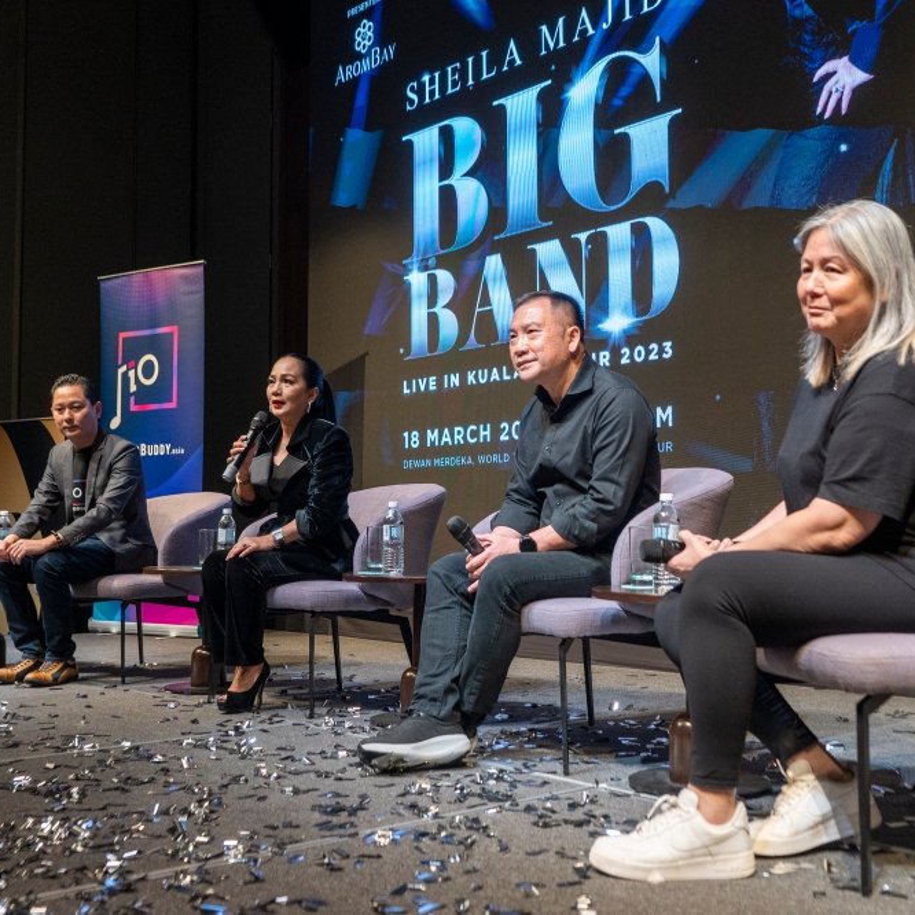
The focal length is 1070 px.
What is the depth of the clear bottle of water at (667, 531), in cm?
273.6
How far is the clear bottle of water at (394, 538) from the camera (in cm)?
375.6
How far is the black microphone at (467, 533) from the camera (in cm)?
280.5
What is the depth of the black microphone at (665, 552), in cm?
224.8
